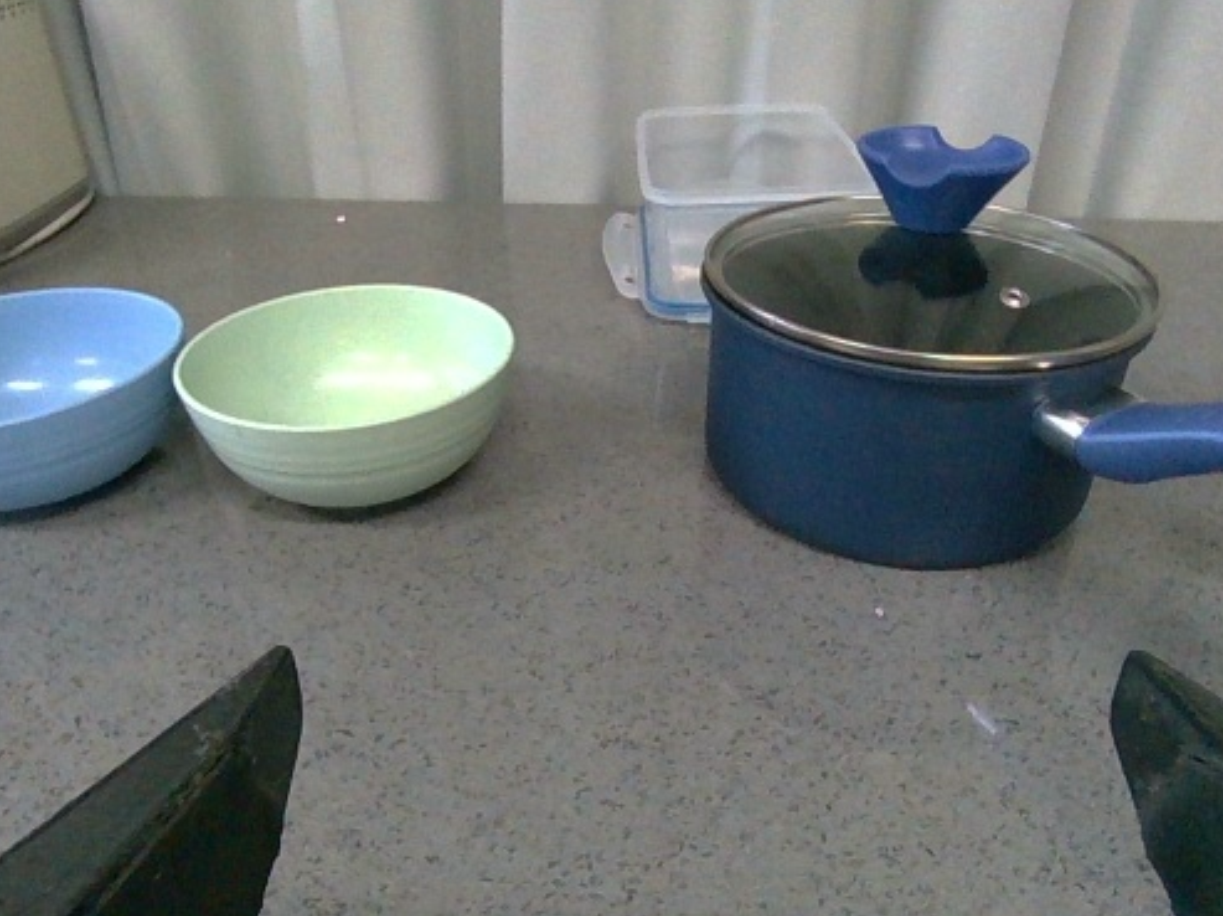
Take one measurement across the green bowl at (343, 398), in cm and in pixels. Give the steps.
Physical span ≈ 12.4 cm
Edges: (179, 395), (502, 395)
Span in pixels = 502 − 179 = 323 px
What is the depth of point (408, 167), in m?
0.753
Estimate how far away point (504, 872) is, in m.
0.257
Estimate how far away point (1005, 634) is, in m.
0.335
